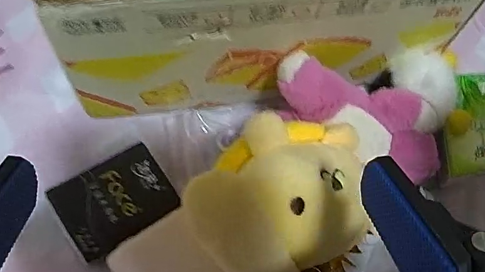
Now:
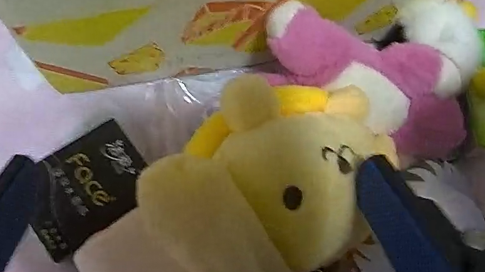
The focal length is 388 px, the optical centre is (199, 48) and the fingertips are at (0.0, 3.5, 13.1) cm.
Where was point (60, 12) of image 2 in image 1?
[109, 53]
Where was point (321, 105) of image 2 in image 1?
[320, 137]
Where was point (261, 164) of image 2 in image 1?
[275, 179]
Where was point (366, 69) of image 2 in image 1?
[357, 109]
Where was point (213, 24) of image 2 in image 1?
[233, 67]
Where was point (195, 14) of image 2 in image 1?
[220, 59]
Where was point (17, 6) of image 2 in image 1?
[74, 45]
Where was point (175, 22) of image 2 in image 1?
[201, 64]
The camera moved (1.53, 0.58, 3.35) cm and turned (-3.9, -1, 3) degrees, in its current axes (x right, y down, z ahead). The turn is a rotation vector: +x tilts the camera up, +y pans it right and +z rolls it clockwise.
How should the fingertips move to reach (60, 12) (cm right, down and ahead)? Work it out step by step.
Match in image 1: (109, 53)
Lens distortion: too large to triangulate
Depth: about 14.0 cm
Right of the camera: about -5.3 cm
Down from the camera: about -1.4 cm
From the fingertips = (right, down, depth) - fingertips = (-5.3, -1.4, 14.0) - (0.0, 3.5, 13.1) = (-5.3, -4.9, 0.9) cm
Would the fingertips close on that exact spot? no
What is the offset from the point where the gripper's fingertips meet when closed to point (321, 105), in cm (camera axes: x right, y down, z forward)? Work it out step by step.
Match in image 1: (320, 137)
Lens distortion: small
Corrected for the turn = (320, 137) rotated by (3.9, 1, -3) degrees = (330, 103)
Disparity in x = 330 - 321 = 9 px, too small to triangulate
Depth: about 12.9 cm
Right of the camera: about 4.2 cm
Down from the camera: about 2.0 cm
From the fingertips = (right, down, depth) - fingertips = (4.2, 2.0, 12.9) - (0.0, 3.5, 13.1) = (4.2, -1.5, -0.2) cm
Would the fingertips close on that exact spot? maybe
